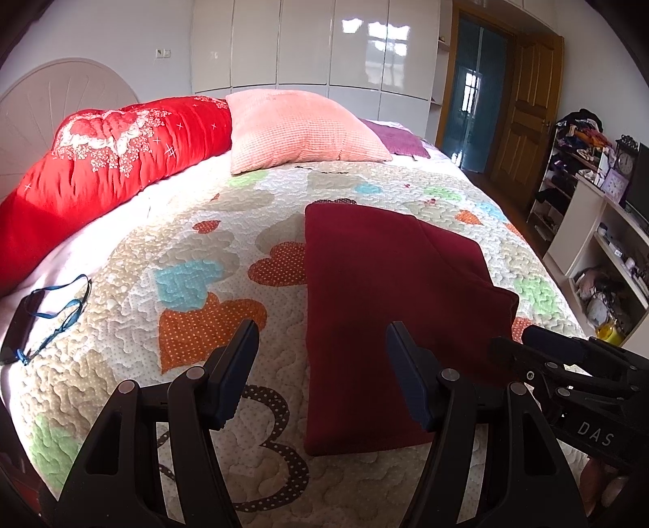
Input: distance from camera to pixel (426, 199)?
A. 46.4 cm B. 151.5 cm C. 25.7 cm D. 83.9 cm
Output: A
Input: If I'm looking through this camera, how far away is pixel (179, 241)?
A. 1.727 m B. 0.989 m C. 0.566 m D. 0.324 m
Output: D
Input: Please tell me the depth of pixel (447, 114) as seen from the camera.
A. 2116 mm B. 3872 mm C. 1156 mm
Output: A
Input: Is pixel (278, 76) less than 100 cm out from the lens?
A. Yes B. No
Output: B
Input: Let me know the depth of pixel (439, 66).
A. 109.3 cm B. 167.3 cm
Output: B
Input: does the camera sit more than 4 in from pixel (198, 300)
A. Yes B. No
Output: A
